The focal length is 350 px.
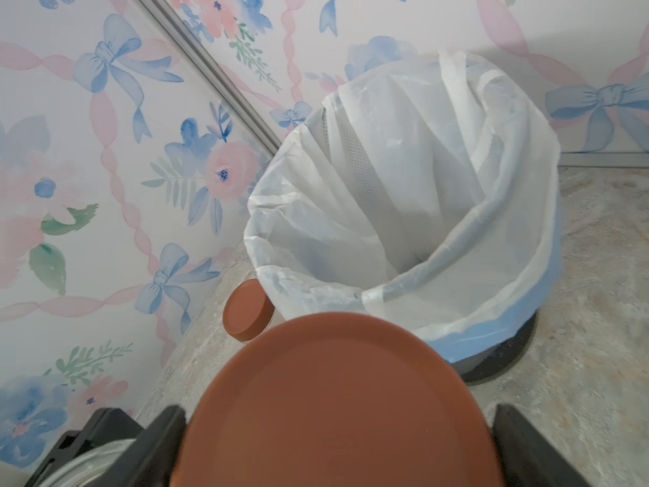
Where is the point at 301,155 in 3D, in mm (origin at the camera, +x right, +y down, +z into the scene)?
(-22, -83, 355)

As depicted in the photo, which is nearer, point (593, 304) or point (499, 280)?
point (499, 280)

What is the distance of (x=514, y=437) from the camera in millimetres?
82

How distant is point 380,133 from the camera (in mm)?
355

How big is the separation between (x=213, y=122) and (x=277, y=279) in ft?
2.137

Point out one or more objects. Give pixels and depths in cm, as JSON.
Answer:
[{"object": "liner", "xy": [412, 181], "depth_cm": 38.6}]

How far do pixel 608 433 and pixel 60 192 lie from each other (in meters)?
0.813

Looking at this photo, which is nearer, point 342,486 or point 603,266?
point 342,486

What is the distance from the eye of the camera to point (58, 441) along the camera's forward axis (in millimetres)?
231

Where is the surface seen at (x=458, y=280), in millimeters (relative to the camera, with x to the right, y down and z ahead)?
(83, 21, 215)

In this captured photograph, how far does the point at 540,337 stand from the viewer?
1.293 feet

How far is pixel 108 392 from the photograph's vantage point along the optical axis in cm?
73.1

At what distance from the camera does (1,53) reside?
0.550m

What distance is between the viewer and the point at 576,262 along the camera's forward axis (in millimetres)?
409

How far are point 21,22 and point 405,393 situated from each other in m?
0.760

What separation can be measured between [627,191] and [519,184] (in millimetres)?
332

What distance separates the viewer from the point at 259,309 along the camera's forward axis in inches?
19.90

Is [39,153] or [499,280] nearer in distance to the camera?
[499,280]
